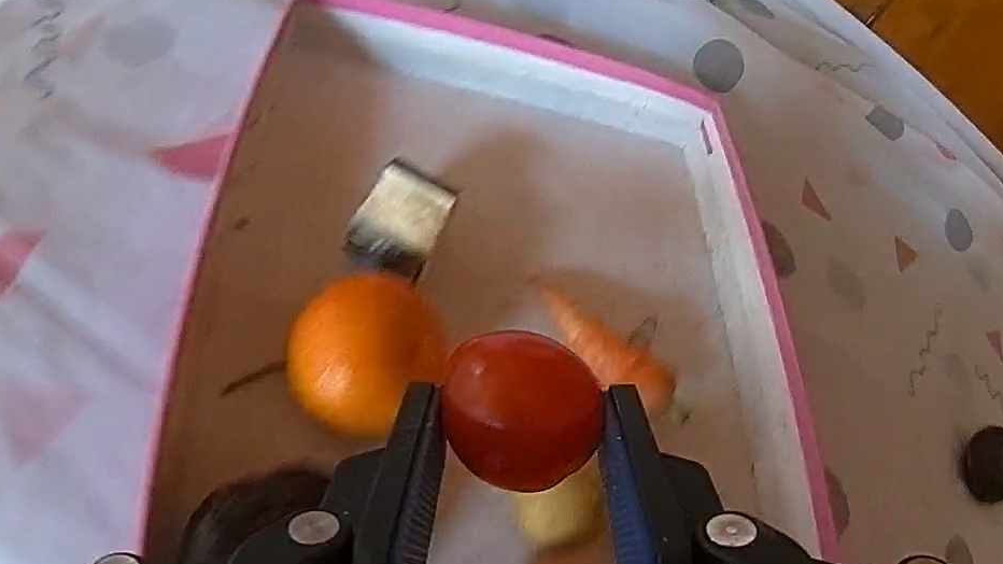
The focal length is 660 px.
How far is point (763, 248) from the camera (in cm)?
23.5
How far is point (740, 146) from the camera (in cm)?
32.1
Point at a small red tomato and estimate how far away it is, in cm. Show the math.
Location: (520, 403)
Edges: (441, 411), (602, 411)
Span in the image = 602 − 441 = 161 px
True span ≈ 2.7 cm
Depth = focal length × true span / span in the image = 660 × 2.7 / 161 = 11.1 cm
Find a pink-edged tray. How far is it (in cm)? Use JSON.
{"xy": [597, 174], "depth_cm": 26.1}
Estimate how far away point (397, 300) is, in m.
0.156
